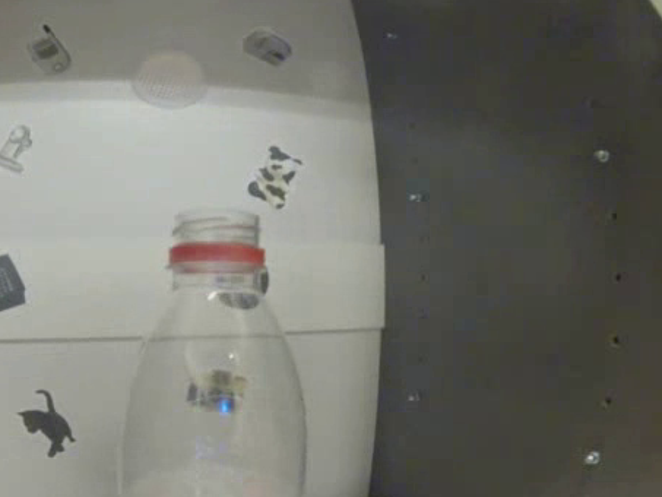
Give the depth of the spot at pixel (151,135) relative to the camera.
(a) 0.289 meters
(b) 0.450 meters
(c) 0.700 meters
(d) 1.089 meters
a
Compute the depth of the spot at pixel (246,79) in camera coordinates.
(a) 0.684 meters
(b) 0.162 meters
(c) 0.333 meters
c
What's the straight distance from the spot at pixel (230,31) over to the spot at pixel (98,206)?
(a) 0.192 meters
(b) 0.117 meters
a
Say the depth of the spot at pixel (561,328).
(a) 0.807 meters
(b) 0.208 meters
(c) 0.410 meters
b
